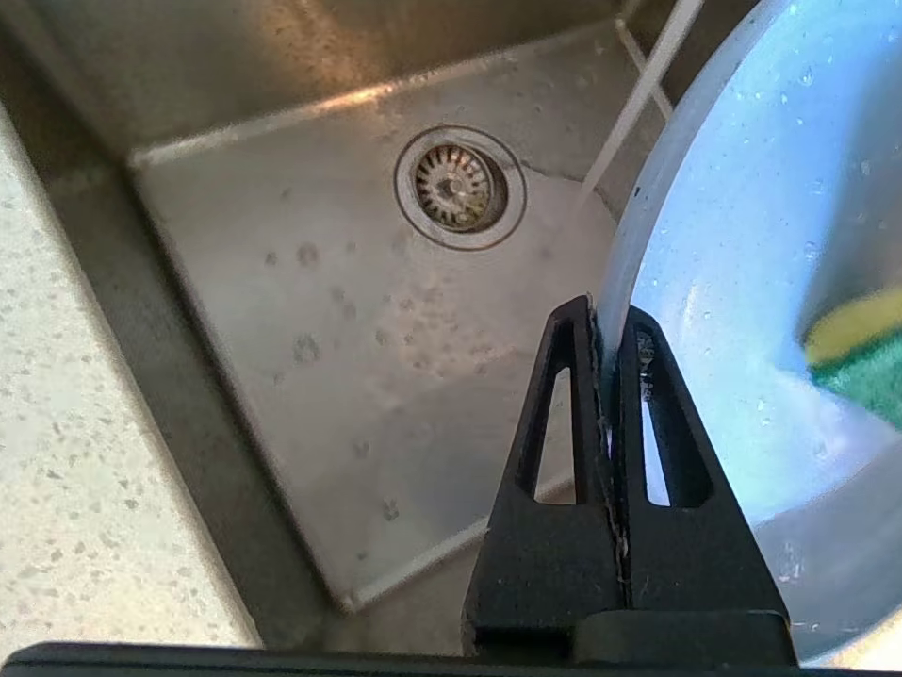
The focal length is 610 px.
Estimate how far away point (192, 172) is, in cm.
44.7
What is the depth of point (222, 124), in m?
0.454
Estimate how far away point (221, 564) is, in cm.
24.9
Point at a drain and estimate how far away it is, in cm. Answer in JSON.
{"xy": [460, 182], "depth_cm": 52.5}
